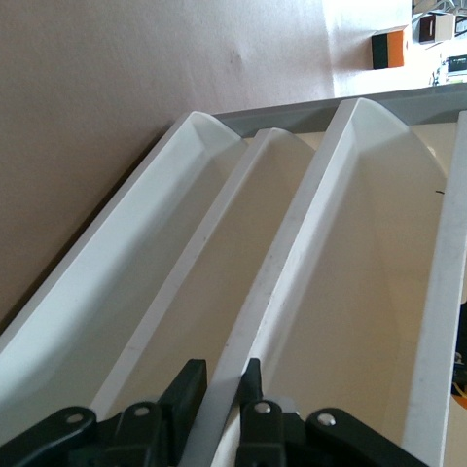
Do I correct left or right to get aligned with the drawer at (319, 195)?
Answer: right
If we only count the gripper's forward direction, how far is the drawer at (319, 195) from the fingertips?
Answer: around 4.0 cm
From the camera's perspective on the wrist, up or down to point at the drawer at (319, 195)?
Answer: up
